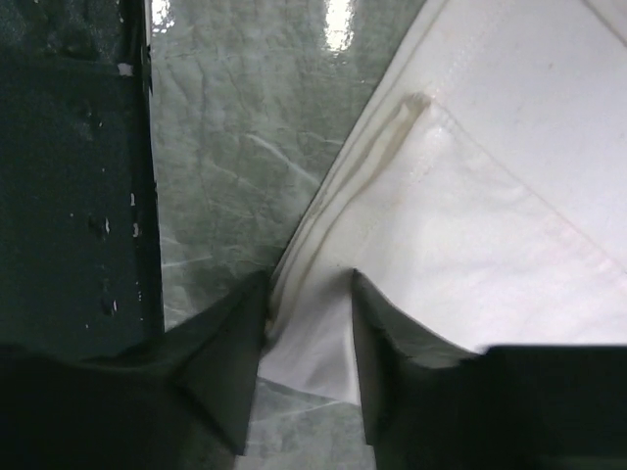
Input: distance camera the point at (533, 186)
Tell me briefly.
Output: About 0.158 metres.
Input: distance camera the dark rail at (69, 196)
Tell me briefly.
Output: About 0.123 metres.
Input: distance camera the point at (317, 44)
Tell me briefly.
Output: About 0.122 metres.
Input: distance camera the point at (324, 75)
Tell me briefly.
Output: About 0.126 metres.
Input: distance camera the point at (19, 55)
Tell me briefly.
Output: About 0.106 metres.
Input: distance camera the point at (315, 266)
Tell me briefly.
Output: About 0.149 metres.
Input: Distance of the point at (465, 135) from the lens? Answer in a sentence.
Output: The depth is 0.143 metres.
